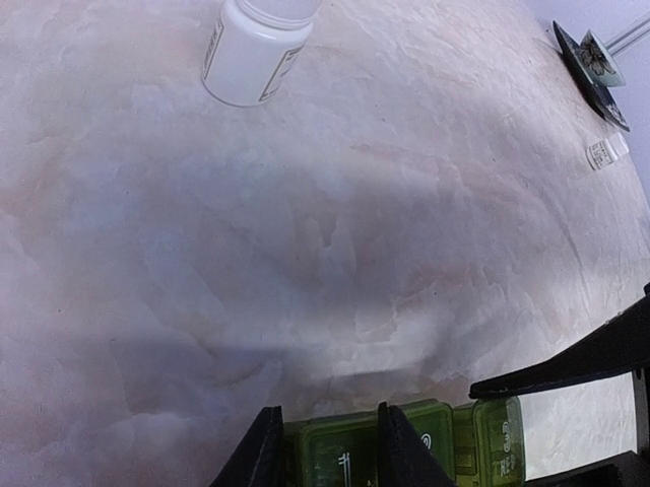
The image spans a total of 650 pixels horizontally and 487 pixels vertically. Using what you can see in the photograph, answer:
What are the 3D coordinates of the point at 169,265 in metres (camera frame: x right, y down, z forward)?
(-0.050, 0.007, 0.107)

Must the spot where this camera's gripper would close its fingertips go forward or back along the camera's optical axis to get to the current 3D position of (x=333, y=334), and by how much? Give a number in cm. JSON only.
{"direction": "forward", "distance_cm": 3.1}

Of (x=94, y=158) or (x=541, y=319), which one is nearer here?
(x=94, y=158)

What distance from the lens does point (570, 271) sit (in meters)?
0.23

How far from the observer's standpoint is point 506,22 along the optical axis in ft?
1.18

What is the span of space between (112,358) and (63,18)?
0.487 feet

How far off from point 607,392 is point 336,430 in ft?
0.91

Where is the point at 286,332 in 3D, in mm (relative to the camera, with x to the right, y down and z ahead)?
(-13, 30, 118)

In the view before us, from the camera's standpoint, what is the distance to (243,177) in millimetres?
128

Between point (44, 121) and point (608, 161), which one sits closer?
point (44, 121)

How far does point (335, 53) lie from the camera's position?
0.574 ft

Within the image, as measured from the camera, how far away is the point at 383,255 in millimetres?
146

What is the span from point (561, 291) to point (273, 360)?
204mm

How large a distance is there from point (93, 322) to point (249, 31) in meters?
0.10

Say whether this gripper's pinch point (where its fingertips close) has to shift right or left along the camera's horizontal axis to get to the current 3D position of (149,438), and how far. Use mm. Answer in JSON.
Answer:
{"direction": "left", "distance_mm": 54}

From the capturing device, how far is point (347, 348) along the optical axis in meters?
0.13

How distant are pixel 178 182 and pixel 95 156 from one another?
32 millimetres

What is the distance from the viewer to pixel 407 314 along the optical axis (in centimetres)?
14.3

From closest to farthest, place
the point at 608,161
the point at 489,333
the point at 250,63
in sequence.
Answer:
the point at 250,63, the point at 489,333, the point at 608,161

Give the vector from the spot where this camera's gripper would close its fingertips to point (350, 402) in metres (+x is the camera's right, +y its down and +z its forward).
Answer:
(0.008, 0.006, 0.026)

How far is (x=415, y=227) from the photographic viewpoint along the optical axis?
160 millimetres

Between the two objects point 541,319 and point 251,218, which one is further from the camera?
point 541,319

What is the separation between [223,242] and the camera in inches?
4.62

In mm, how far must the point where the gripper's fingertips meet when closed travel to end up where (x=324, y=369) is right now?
26

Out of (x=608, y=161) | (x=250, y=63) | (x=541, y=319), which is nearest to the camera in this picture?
(x=250, y=63)

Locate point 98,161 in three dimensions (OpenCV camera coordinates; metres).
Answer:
(-0.078, -0.028, 0.104)

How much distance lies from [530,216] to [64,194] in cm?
25.4
